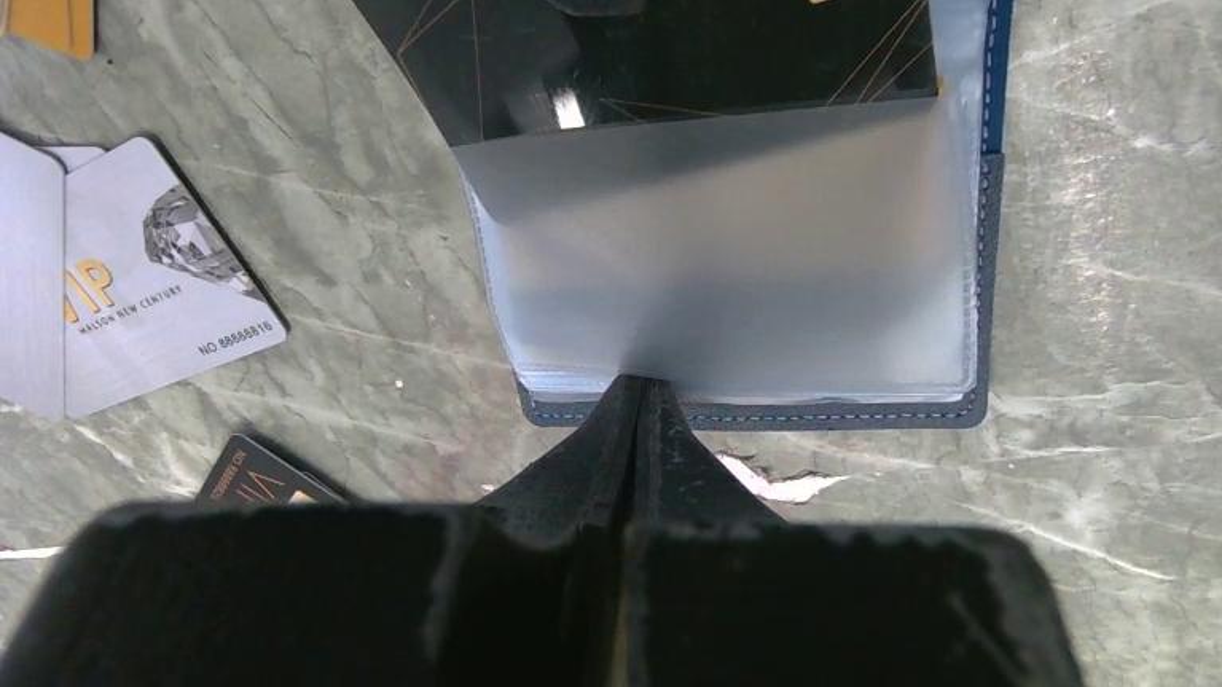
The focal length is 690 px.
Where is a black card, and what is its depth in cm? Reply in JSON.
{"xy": [255, 478], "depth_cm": 19.1}
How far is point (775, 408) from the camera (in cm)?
14.9
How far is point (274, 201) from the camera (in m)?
0.154
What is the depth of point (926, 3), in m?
0.107
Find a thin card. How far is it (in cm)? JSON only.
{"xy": [171, 313], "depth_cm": 17.0}
